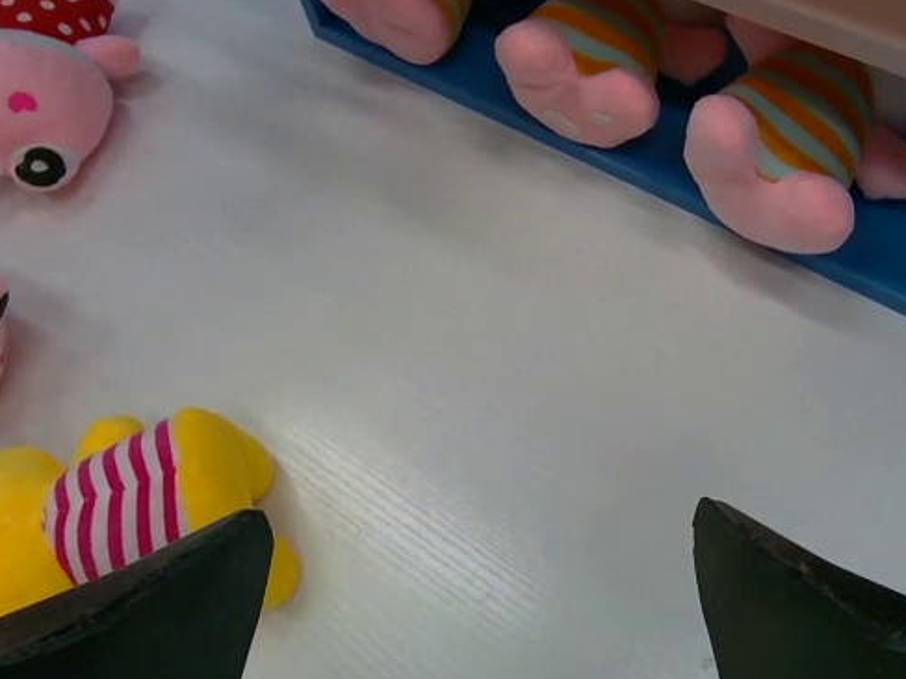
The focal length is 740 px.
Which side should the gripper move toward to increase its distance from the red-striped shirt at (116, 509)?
Right.
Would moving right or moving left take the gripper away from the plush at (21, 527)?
Right.
